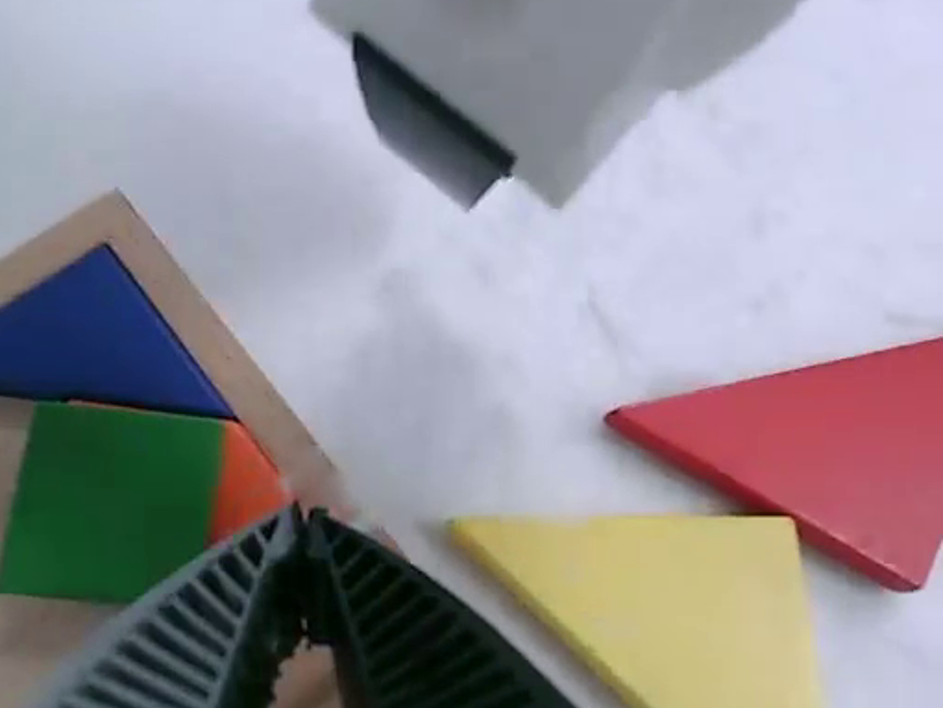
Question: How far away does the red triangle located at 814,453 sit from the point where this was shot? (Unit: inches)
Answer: 6.8 in

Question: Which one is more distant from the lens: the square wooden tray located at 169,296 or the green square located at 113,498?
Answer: the square wooden tray

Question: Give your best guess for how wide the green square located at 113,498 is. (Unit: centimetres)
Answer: 3.6 cm

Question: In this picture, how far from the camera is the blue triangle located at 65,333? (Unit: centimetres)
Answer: 17.1 cm

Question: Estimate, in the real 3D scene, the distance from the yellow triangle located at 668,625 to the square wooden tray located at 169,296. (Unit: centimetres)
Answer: 11.9 cm

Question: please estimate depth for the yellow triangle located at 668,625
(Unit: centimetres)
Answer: 16.0 cm

